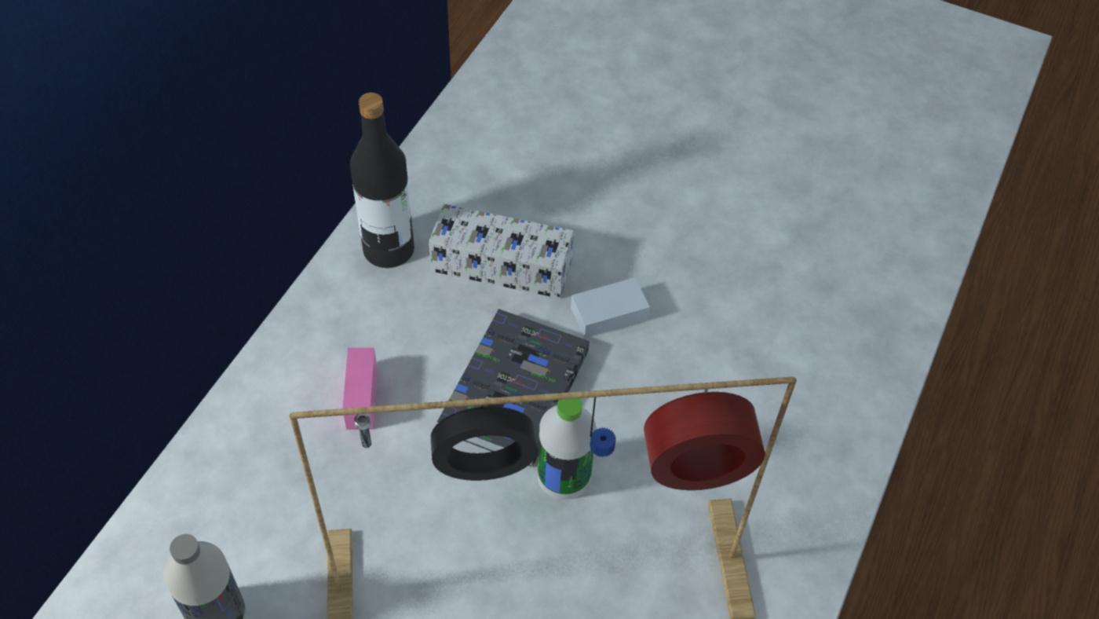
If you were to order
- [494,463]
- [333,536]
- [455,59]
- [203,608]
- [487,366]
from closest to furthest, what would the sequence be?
[494,463] → [203,608] → [333,536] → [487,366] → [455,59]

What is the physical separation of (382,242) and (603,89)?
19.84 inches

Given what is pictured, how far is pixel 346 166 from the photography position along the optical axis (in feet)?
8.62

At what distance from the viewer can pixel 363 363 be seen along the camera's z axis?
1.65 meters

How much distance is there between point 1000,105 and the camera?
2.04 meters

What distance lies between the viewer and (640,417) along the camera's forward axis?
5.489 ft

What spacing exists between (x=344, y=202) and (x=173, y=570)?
1429 millimetres

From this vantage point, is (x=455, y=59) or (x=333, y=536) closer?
(x=333, y=536)

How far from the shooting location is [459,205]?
1.88 metres

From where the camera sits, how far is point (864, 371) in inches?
68.01

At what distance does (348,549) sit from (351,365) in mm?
250

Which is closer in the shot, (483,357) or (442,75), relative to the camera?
(483,357)

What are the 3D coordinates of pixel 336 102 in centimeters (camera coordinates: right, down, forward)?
(-42.6, -41.3, 247.3)

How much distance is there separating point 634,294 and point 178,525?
686 millimetres

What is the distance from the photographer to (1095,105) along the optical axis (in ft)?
10.38

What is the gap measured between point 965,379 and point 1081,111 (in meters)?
0.93

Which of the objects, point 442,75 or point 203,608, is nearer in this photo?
point 203,608

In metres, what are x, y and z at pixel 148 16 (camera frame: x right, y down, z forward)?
(-0.590, -0.432, 1.822)

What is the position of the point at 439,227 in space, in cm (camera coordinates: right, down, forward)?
(-15.7, -11.7, 176.6)

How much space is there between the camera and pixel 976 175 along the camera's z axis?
76.77 inches

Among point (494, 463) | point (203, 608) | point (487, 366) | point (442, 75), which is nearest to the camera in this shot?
point (494, 463)

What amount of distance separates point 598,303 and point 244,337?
3.338ft

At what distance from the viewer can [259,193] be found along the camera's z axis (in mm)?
2327
